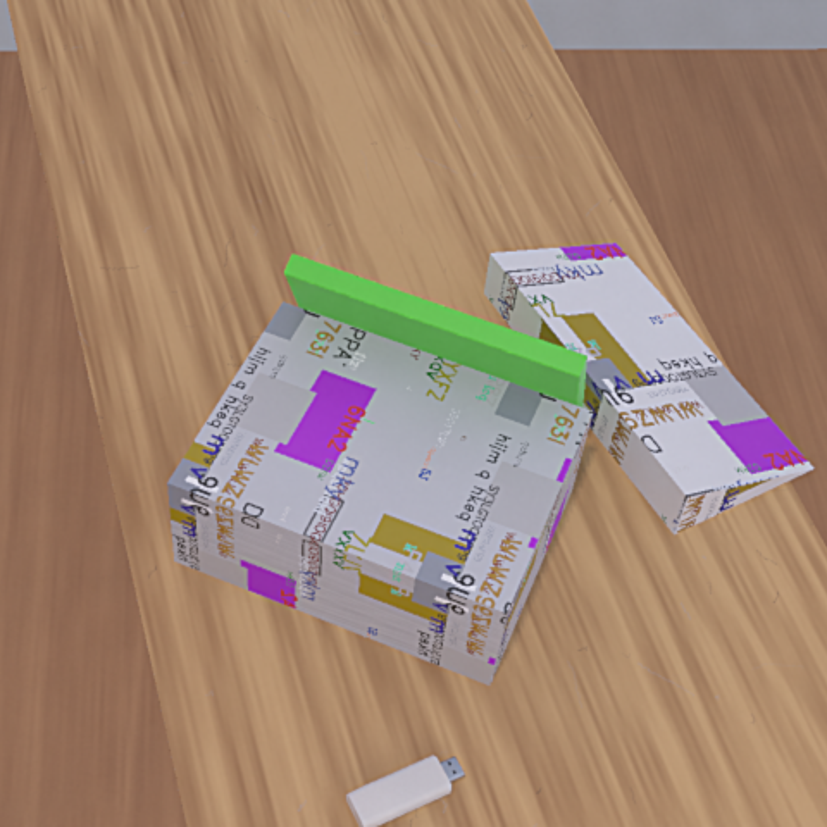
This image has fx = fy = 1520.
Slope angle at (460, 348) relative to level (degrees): 67
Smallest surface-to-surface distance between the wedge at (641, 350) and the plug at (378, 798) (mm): 138
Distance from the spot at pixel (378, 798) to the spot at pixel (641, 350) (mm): 237
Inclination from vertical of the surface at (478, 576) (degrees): 90
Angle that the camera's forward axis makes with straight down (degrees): 39
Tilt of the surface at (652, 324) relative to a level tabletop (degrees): 19
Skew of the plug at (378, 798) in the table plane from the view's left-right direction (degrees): 27
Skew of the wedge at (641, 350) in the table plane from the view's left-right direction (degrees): 60
